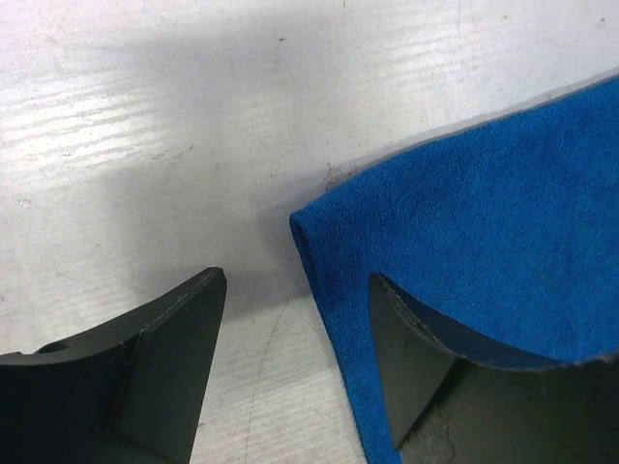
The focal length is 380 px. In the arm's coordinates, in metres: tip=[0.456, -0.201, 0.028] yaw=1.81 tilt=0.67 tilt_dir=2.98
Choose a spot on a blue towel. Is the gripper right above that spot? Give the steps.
Blue towel: at (490, 219)
Spot straight below the gripper: (286, 268)
Error right in the picture: about 0.101 m
Error up in the picture: about 0.016 m
Picture right, in the arm's axes = (cos(yaw), sin(yaw)) = (cos(1.81), sin(1.81)) = (-0.237, 0.972)
Picture up, in the arm's axes = (-sin(yaw), cos(yaw)) = (-0.972, -0.237)
Move = error right * picture right + error up * picture up = 0.101 * (-0.237, 0.972) + 0.016 * (-0.972, -0.237) = (-0.039, 0.094) m
Goal = tip + move = (0.456, -0.201) + (-0.039, 0.094) = (0.417, -0.107) m
Distance to move = sqrt((-0.039)^2 + 0.094^2) = 0.102 m
Lined up (within 0.02 m)? 0.102 >= 0.02, so no
